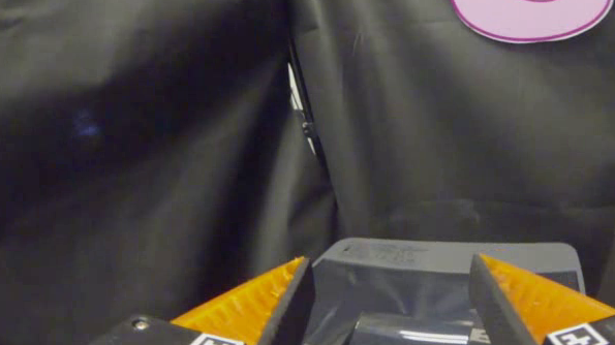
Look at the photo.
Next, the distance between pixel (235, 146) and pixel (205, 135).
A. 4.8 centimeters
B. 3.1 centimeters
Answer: A. 4.8 centimeters
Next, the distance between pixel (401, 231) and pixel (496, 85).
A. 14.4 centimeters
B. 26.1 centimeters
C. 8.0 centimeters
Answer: B. 26.1 centimeters
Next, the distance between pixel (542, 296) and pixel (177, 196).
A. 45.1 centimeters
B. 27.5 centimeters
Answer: A. 45.1 centimeters
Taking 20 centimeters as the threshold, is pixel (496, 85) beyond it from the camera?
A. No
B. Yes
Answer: B. Yes
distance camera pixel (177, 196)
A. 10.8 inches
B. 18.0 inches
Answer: B. 18.0 inches
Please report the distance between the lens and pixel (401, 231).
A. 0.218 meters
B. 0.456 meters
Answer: B. 0.456 meters
